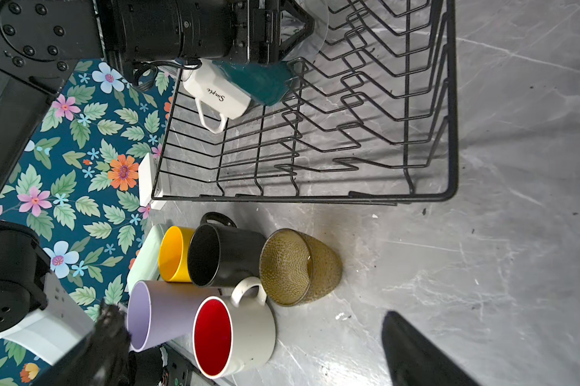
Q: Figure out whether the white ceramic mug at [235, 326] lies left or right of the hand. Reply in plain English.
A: For the white ceramic mug at [235, 326], it's left.
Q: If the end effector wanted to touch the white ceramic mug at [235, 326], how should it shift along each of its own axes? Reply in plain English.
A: You'd move 1.6 centimetres left, 19.9 centimetres down and 13.7 centimetres forward.
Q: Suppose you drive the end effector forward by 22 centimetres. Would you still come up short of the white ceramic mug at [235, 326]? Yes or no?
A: No.
